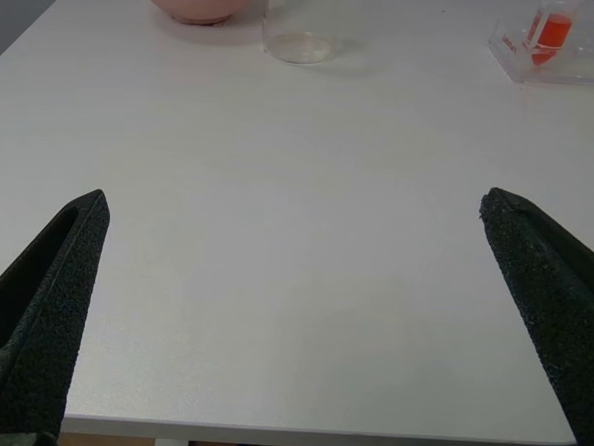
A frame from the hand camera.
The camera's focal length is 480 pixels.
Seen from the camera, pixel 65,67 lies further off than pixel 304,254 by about 13 centimeters.
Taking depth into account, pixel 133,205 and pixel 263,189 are 9 centimeters apart.
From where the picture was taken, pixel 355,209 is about 32 centimeters away.
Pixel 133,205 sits 30 centimeters from the camera.
